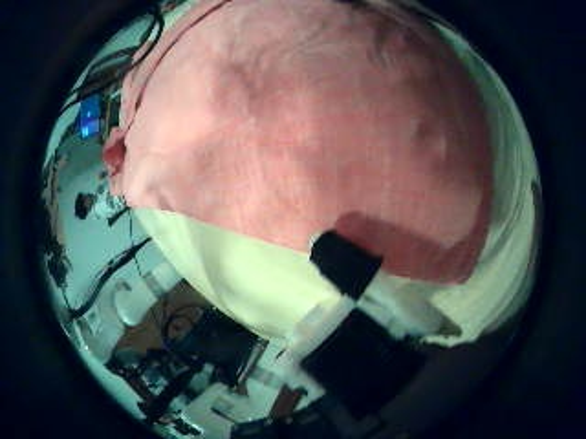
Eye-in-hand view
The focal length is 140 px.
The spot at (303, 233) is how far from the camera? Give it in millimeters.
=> The camera is 77 millimeters from the spot at (303, 233).
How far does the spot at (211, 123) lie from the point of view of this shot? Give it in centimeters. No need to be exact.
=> Close to 7 centimeters.
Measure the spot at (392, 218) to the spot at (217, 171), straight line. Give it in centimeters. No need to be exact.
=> I get 10 centimeters.
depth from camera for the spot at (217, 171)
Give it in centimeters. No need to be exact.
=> About 8 centimeters from the camera.
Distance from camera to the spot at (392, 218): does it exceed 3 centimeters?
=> Yes.
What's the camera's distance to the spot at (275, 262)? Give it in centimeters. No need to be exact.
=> Somewhere near 11 centimeters.
